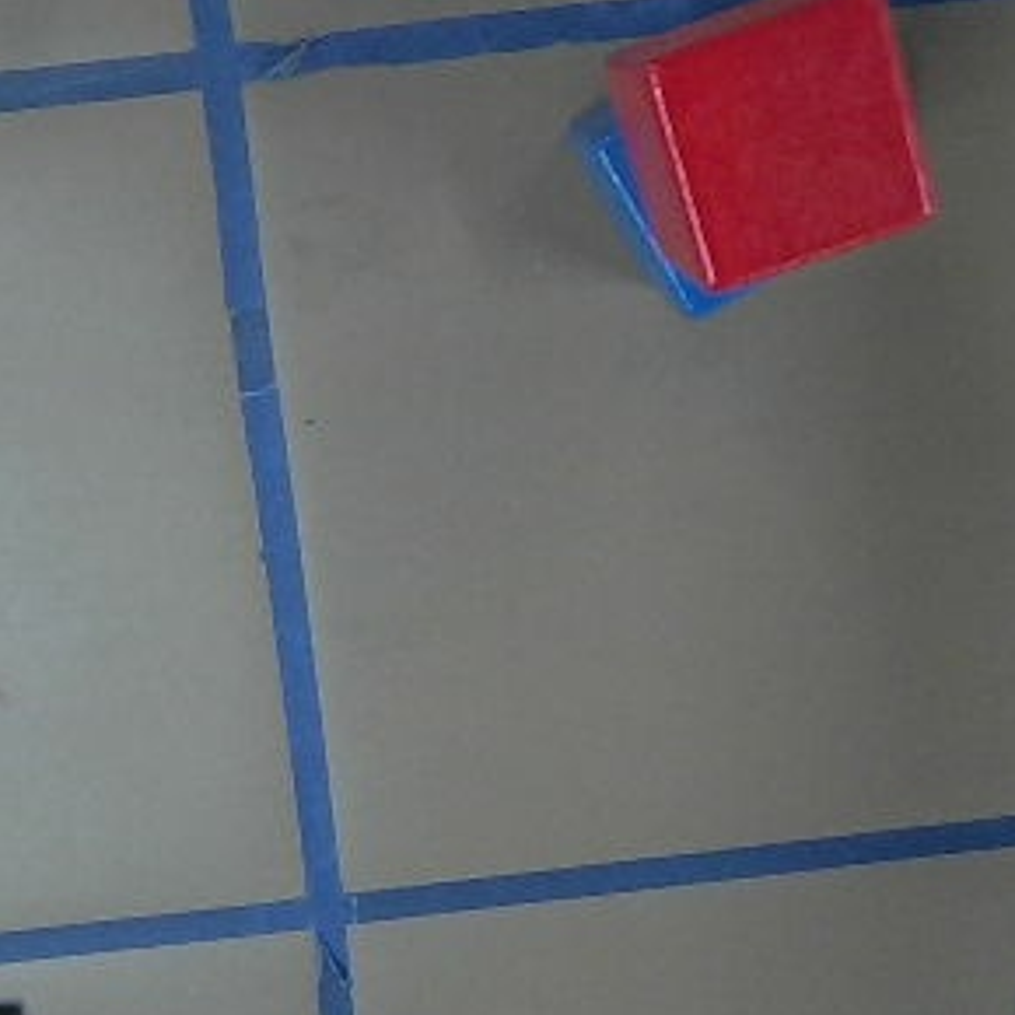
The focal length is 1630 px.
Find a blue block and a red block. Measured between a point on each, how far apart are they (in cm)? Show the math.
Blue block: pixel (600, 138), depth ≈ 38.1 cm
Red block: pixel (761, 113), depth ≈ 32.3 cm
Gap in the image plane ≈ 2.5 cm
Depth gap = 38.1 - 32.3 = 5.8 cm
Distance = √(gap in the image plane² + depth gap²) = √(2.5² + 5.8²) = 6.3 cm
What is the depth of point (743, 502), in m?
0.444
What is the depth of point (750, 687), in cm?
45.7
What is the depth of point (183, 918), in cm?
46.9
